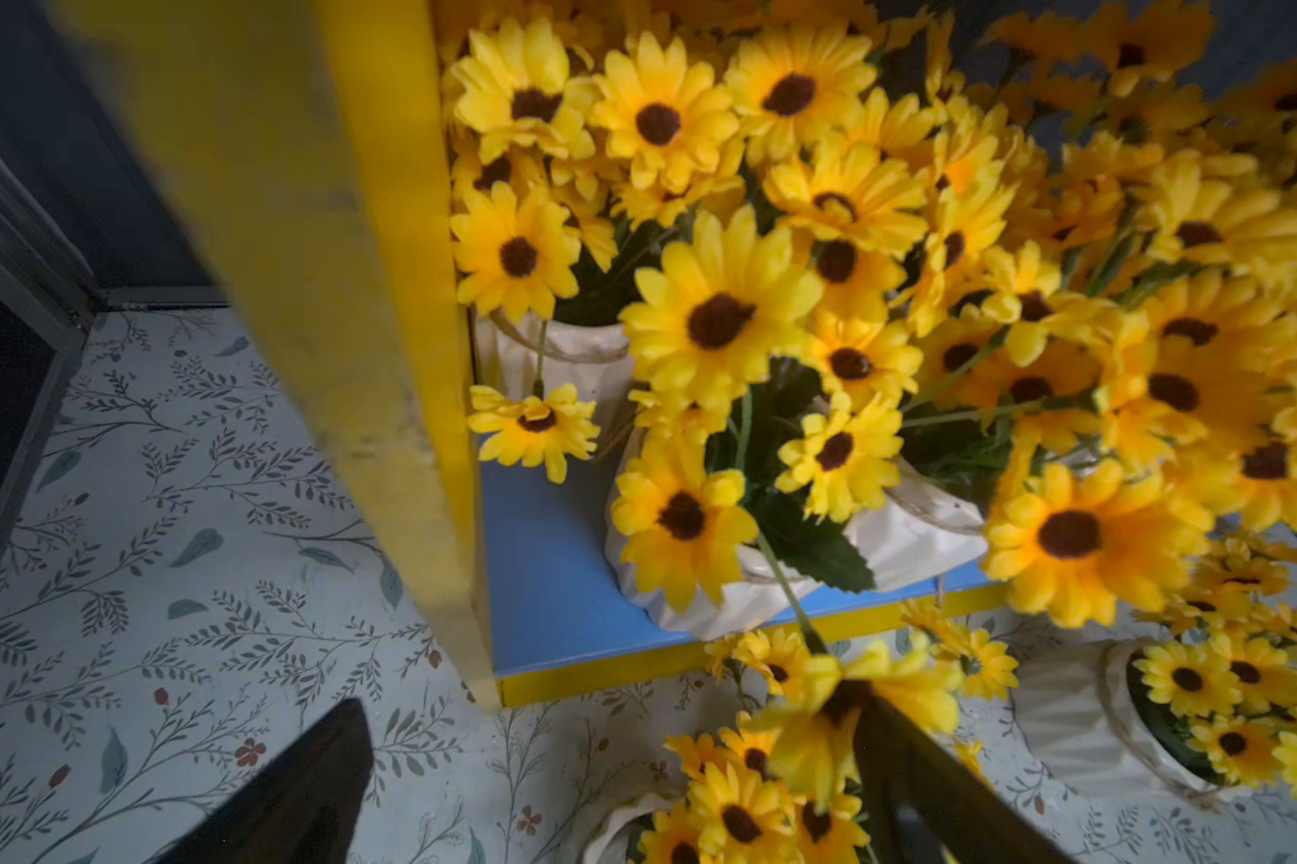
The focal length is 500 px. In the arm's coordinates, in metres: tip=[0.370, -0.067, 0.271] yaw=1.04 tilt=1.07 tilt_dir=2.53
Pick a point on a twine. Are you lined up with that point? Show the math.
Twine: pixel (1104, 691)
Spot straight below the gripper: (545, 776)
Offset right in the picture: about 0.351 m
Offset up in the picture: about 0.042 m
Picture right, in the arm's axes = (cos(yaw), sin(yaw)) = (cos(1.04), sin(1.04)) = (0.506, 0.862)
Picture up, in the arm's axes = (-sin(yaw), cos(yaw)) = (-0.862, 0.506)
Move = offset right * picture right + offset up * picture up = 0.351 * (0.506, 0.862) + 0.042 * (-0.862, 0.506) = (0.141, 0.324) m
Target = tip + move = (0.370, -0.067) + (0.141, 0.324) = (0.511, 0.257) m
Distance to move = sqrt(0.141^2 + 0.324^2) = 0.353 m
Lined up (within 0.02 m)? 0.353 >= 0.02, so no
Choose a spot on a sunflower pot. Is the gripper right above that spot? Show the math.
Sunflower pot: pixel (1094, 744)
Spot straight below the gripper: (545, 776)
Offset right in the picture: about 0.348 m
Offset up in the picture: about 0.017 m
Picture right, in the arm's axes = (cos(yaw), sin(yaw)) = (cos(1.04), sin(1.04)) = (0.506, 0.862)
Picture up, in the arm's axes = (-sin(yaw), cos(yaw)) = (-0.862, 0.506)
Move = offset right * picture right + offset up * picture up = 0.348 * (0.506, 0.862) + 0.017 * (-0.862, 0.506) = (0.161, 0.309) m
Target = tip + move = (0.370, -0.067) + (0.161, 0.309) = (0.531, 0.242) m
Distance to move = sqrt(0.161^2 + 0.309^2) = 0.348 m
Lined up (within 0.02 m)? 0.348 >= 0.02, so no
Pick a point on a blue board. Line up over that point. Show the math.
Blue board: pixel (563, 618)
Spot straight below the gripper: (545, 776)
Offset right in the picture: about -0.003 m
Offset up in the picture: about 0.049 m
Picture right, in the arm's axes = (cos(yaw), sin(yaw)) = (cos(1.04), sin(1.04)) = (0.506, 0.862)
Picture up, in the arm's axes = (-sin(yaw), cos(yaw)) = (-0.862, 0.506)
Move = offset right * picture right + offset up * picture up = -0.003 * (0.506, 0.862) + 0.049 * (-0.862, 0.506) = (-0.044, 0.022) m
Target = tip + move = (0.370, -0.067) + (-0.044, 0.022) = (0.326, -0.045) m
Distance to move = sqrt((-0.044)^2 + 0.022^2) = 0.049 m
Lined up before moving (within 0.02 m)? 0.049 >= 0.02, so no
